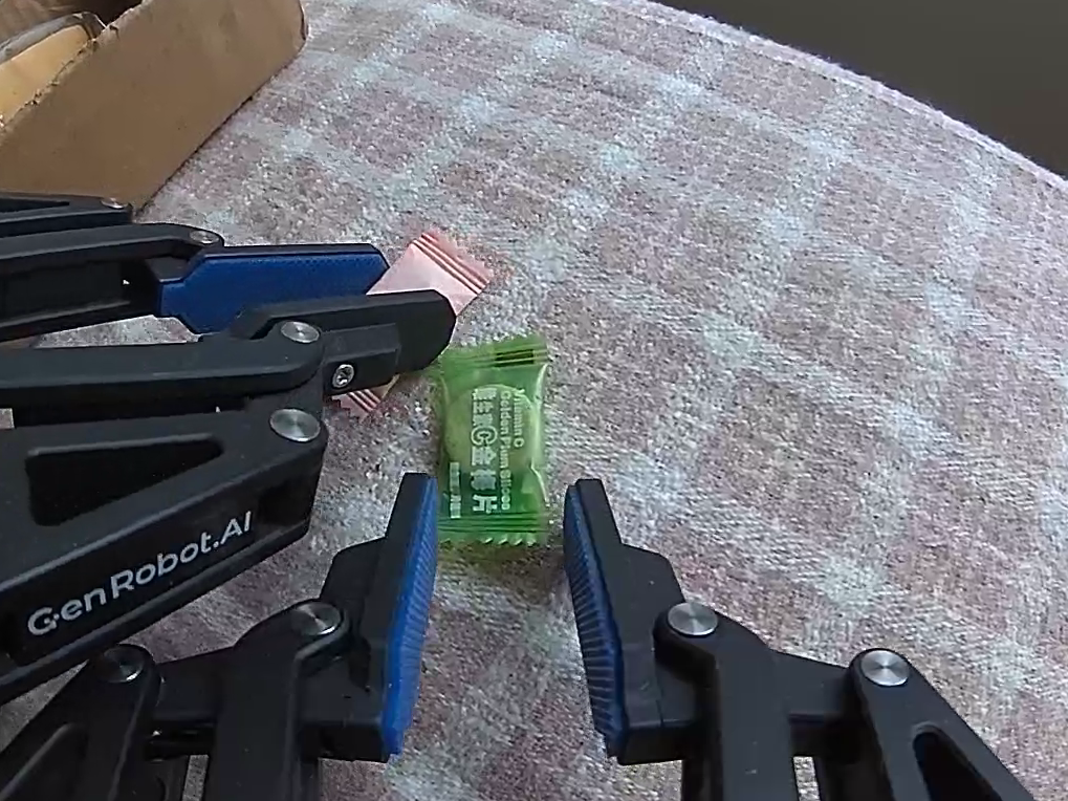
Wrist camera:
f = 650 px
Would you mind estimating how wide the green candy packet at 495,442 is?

It measures about 2.2 centimetres.

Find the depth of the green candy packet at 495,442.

The depth is 13.3 centimetres.

